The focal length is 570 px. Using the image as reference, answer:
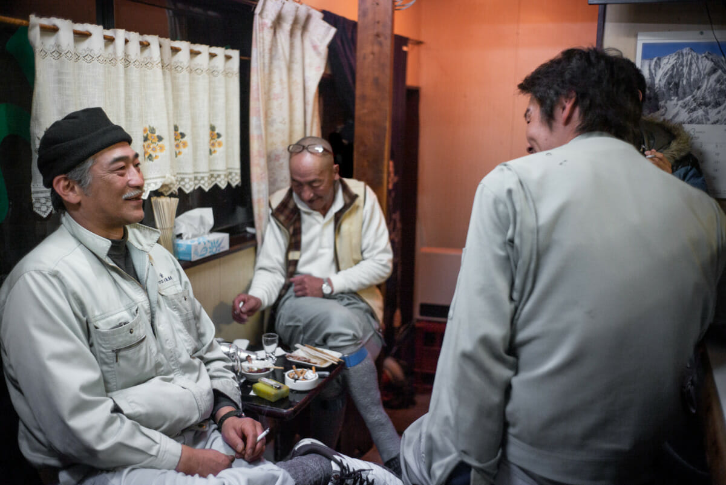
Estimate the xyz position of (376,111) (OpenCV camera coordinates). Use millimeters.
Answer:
(75, -724, 3141)

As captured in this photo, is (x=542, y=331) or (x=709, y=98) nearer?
(x=542, y=331)

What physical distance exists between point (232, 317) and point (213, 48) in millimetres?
1247

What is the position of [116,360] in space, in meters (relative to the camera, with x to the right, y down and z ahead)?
(-0.69, 0.33, 1.58)

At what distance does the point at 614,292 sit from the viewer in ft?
3.60

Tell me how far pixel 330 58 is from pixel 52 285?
238cm

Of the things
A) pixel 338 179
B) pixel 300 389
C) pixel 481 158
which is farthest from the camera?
pixel 481 158

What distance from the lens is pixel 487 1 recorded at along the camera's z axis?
445 cm

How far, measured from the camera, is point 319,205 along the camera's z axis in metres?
2.87

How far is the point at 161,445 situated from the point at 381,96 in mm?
2163

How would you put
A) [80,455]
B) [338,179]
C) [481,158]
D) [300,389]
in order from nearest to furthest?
[80,455]
[300,389]
[338,179]
[481,158]

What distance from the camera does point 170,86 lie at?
224 cm

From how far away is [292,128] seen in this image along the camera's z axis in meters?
3.13

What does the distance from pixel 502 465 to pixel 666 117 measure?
5.89ft

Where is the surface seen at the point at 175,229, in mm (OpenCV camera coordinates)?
(-790, -55, 2396)

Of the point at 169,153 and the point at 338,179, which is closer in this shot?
the point at 169,153

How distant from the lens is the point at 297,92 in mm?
3115

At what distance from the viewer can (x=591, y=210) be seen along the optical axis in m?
1.10

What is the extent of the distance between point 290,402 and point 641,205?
1.37 m

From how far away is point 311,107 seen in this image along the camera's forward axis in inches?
124

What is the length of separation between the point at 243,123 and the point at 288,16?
1.94 ft

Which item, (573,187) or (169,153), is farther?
(169,153)

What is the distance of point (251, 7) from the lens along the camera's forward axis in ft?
9.02
